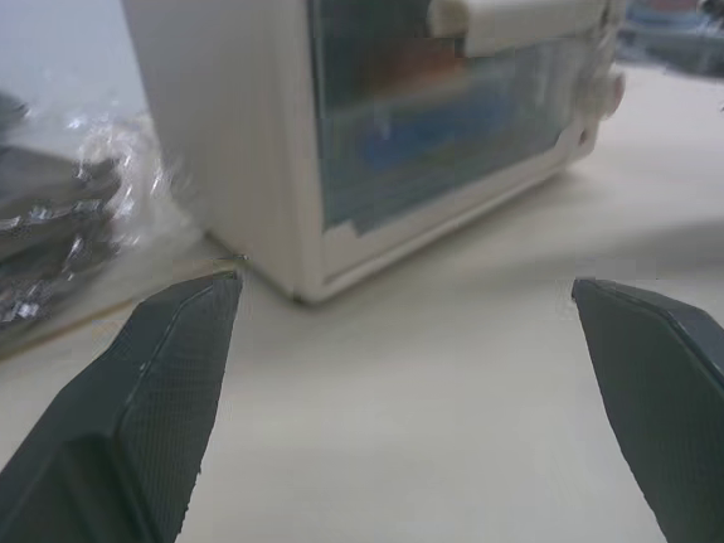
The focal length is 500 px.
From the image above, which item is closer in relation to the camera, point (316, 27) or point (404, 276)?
point (316, 27)

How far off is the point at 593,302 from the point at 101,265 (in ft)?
0.880

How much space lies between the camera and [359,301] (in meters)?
0.293

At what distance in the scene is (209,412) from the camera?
84 millimetres

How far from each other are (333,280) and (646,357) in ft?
0.687

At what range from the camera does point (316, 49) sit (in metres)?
0.208

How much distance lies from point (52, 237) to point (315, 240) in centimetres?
14.2

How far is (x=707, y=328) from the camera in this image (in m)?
0.070

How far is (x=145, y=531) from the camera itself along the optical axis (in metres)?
0.065

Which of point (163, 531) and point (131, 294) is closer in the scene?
point (163, 531)

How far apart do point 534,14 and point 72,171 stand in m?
0.279

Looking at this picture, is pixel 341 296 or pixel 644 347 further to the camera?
pixel 341 296

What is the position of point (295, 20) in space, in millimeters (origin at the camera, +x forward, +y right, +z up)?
(193, -26, 99)

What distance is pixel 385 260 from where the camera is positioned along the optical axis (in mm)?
299

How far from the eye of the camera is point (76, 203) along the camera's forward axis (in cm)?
28.1

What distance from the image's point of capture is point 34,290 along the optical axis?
0.845ft

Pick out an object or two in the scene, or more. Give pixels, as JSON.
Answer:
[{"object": "clear plastic food container", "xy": [406, 146]}]

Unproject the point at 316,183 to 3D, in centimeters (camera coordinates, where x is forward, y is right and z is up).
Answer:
(24.1, -2.2, 4.3)
